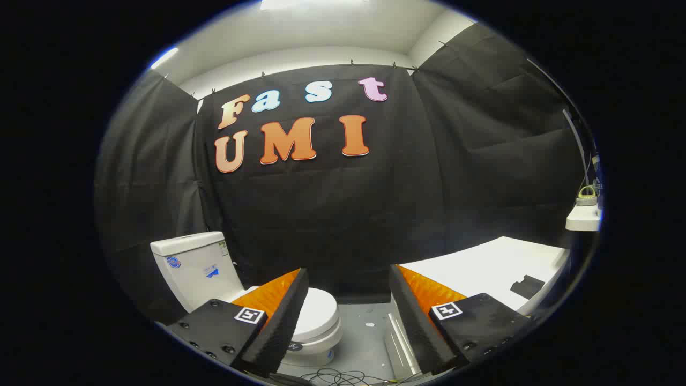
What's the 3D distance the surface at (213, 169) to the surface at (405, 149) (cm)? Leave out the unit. 161.0
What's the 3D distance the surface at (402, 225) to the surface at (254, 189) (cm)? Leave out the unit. 114.7
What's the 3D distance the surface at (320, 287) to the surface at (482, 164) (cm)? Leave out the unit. 163.3
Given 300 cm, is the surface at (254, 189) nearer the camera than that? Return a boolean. True
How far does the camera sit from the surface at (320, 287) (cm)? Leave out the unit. 127.1
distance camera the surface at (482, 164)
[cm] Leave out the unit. 83.1
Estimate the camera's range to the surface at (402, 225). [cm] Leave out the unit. 117.9
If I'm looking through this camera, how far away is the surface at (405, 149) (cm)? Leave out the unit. 113.4
